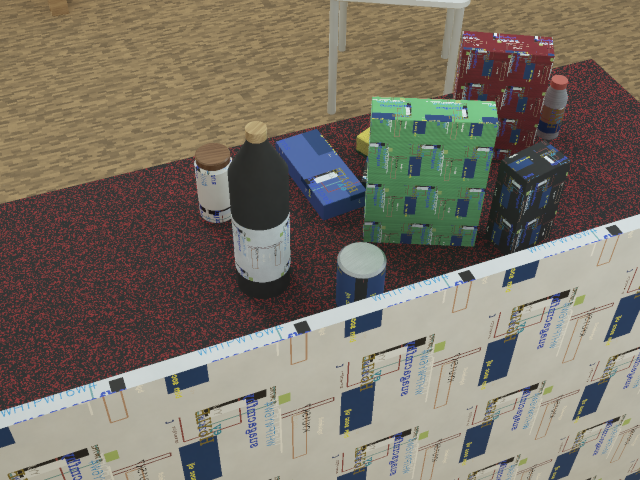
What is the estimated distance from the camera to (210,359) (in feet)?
2.912

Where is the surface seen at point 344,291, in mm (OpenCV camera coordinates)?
(37, 78, 1310)

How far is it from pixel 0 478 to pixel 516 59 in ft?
3.412

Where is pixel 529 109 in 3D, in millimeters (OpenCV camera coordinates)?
(372, -232, 1539)

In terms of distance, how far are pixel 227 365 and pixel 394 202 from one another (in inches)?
22.90

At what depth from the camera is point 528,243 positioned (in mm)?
1456

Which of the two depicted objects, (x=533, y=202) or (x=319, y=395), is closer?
(x=319, y=395)

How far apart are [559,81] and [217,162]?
65.6cm

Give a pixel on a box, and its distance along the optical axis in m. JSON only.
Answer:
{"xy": [321, 174], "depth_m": 1.537}

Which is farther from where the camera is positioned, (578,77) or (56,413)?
(578,77)

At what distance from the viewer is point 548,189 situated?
4.521 ft

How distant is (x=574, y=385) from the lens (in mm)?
1255

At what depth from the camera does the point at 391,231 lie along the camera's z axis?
145.1 centimetres

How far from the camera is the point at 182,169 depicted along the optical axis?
62.91 inches

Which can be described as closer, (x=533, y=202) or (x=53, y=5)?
(x=533, y=202)

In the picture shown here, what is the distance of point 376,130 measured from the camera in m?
1.300

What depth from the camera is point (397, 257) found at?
1449mm

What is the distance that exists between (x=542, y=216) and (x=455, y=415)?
0.414 metres
